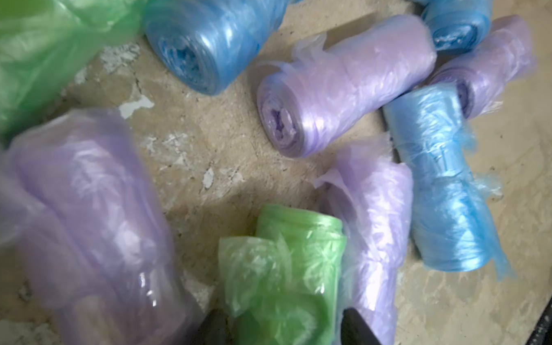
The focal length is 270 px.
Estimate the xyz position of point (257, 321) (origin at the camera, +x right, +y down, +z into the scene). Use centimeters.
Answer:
(-0.6, 4.9, 9.7)

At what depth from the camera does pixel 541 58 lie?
0.892ft

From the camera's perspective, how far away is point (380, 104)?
13.9 centimetres

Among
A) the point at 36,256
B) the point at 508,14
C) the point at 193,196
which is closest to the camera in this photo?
the point at 36,256

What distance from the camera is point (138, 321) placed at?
3.15 inches

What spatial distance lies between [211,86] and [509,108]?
0.883 feet

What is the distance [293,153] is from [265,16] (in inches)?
2.05

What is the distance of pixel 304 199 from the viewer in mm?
140

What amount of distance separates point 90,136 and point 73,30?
1.27 inches

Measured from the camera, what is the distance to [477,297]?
195 mm

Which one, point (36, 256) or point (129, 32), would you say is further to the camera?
point (129, 32)

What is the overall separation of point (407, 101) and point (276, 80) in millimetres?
80

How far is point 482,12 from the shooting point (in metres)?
0.163

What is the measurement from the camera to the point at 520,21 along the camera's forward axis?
0.198 metres

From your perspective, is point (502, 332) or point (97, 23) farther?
point (502, 332)

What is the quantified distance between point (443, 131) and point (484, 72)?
5.5 centimetres

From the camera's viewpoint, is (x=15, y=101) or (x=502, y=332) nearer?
(x=15, y=101)

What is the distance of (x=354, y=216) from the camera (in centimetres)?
11.9

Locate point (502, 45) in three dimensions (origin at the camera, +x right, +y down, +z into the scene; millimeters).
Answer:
(153, -80, 178)

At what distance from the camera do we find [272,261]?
0.317ft

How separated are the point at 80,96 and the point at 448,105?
16.9cm

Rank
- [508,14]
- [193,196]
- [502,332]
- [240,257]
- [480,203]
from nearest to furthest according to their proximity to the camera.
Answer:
1. [240,257]
2. [193,196]
3. [480,203]
4. [502,332]
5. [508,14]

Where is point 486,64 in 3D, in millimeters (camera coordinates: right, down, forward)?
(130, -62, 164)
